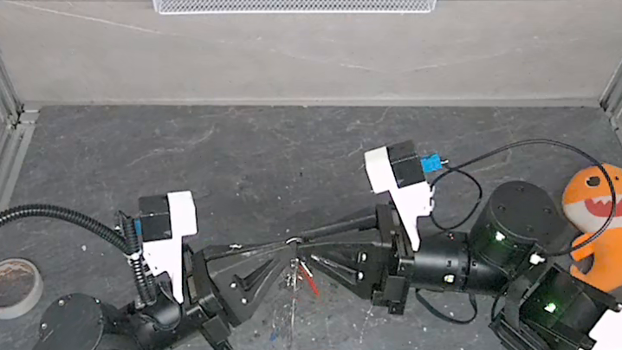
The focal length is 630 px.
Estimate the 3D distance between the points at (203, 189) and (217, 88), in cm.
23.8
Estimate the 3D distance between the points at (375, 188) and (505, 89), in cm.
79.6
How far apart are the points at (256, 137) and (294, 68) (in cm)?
15.0
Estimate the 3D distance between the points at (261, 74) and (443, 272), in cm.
71.7
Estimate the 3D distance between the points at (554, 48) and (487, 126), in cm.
18.7
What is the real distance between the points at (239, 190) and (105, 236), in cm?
58.5
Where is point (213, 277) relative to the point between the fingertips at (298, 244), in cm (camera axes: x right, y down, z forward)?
-7.5, 2.3, -4.5
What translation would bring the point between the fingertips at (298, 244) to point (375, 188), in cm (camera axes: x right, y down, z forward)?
6.6, -5.5, -4.8
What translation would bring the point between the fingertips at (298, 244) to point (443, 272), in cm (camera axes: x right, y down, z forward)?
13.0, 2.1, -2.8
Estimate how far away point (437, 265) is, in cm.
56.8
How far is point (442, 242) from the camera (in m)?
0.577
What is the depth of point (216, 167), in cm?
113.6
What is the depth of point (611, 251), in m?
0.965
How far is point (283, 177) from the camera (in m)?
1.123
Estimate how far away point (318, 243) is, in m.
0.579
